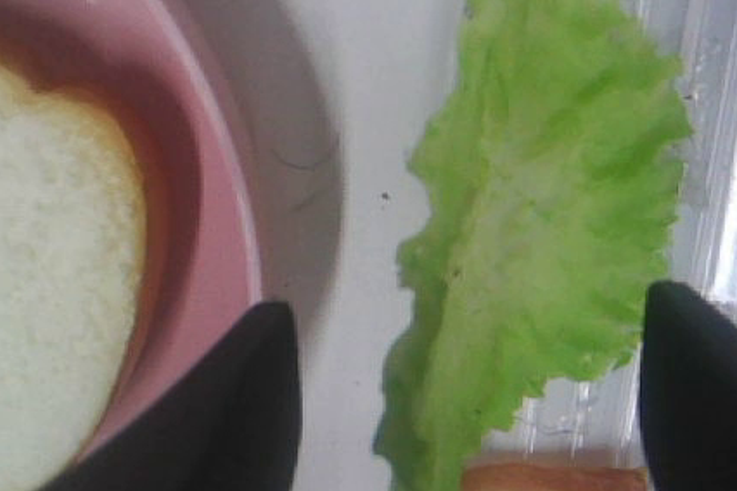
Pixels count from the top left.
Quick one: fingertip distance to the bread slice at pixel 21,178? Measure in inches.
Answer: around 3.9 inches
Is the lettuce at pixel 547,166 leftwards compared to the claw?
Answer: nope
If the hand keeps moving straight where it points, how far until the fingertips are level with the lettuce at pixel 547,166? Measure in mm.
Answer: around 65 millimetres
